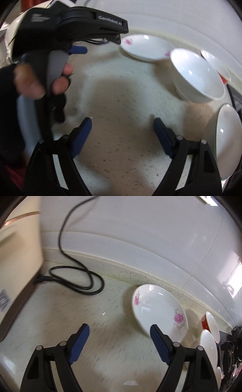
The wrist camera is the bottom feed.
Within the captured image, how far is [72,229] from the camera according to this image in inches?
5.70

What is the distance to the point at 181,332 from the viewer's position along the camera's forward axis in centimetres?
16.6

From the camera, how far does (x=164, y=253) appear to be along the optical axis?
163 millimetres

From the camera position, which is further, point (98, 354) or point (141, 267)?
point (141, 267)

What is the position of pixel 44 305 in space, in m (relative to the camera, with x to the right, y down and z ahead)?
(-0.129, 0.010, 0.124)

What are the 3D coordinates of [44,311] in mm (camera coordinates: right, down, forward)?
(-125, 20, 118)

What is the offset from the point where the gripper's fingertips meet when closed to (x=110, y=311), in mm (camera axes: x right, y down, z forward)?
(-15, -15, 29)

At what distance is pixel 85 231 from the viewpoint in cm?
15.0

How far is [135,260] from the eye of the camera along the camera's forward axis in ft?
0.617

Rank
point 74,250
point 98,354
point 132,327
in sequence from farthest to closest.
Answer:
1. point 74,250
2. point 132,327
3. point 98,354

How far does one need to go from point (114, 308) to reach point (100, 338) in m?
0.060

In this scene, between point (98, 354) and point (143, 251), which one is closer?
point (98, 354)

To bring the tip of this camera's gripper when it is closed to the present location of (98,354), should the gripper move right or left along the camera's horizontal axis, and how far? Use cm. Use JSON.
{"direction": "left", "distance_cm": 2.8}

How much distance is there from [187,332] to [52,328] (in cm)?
28.2

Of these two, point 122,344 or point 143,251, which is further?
point 143,251

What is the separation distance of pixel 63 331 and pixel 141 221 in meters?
0.229

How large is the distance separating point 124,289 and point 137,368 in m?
0.157

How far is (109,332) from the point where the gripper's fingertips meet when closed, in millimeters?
22

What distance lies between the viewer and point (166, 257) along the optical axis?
0.169 m

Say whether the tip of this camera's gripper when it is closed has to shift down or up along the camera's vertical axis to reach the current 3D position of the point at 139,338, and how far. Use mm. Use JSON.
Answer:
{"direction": "down", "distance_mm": 29}

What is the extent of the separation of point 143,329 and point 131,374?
7.1cm

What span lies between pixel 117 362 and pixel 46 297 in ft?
0.532

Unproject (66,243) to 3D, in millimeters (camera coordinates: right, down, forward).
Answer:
(-127, -135, 170)

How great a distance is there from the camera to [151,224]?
126 millimetres

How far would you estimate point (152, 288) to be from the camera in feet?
0.644

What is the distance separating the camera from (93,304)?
15.8 centimetres

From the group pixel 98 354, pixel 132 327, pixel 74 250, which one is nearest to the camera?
pixel 98 354
